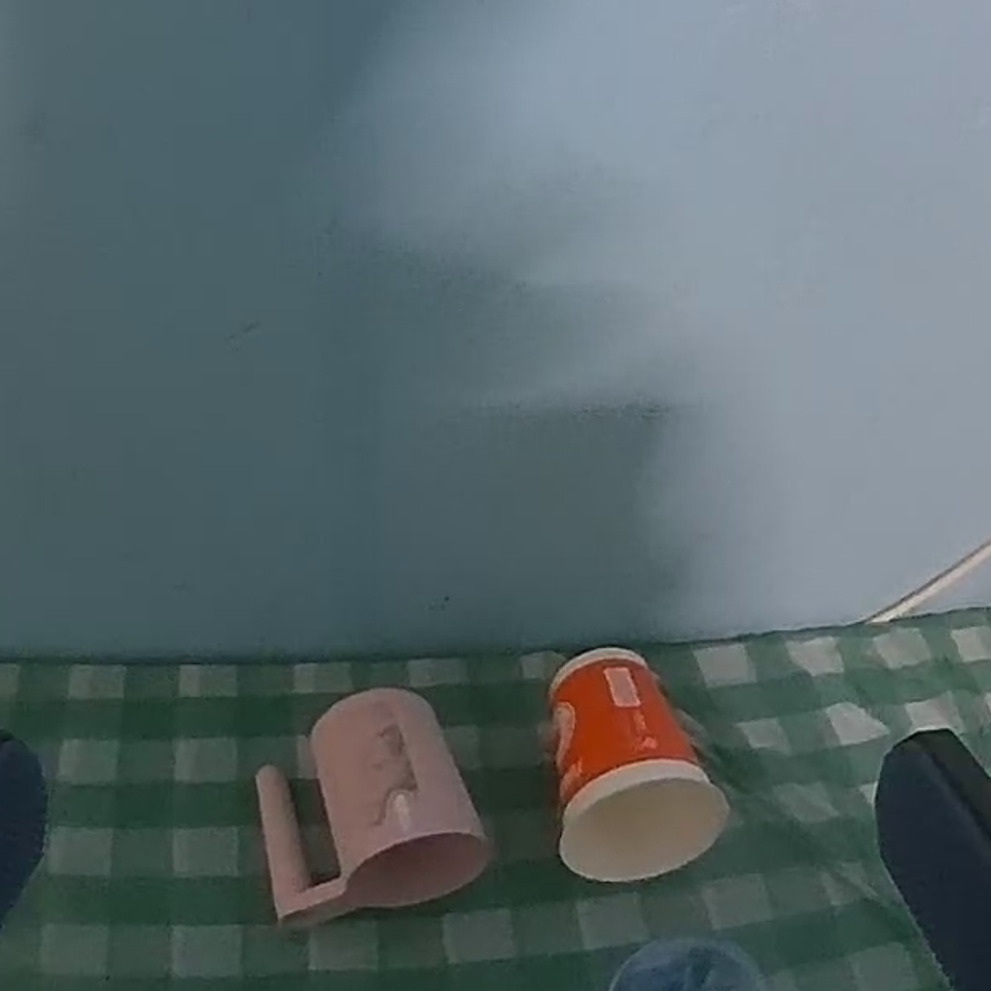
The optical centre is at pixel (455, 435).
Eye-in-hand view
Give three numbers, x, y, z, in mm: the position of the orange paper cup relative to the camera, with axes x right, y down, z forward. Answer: (90, 175, 462)
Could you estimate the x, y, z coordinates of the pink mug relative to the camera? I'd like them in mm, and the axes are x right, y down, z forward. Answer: (-25, 178, 446)
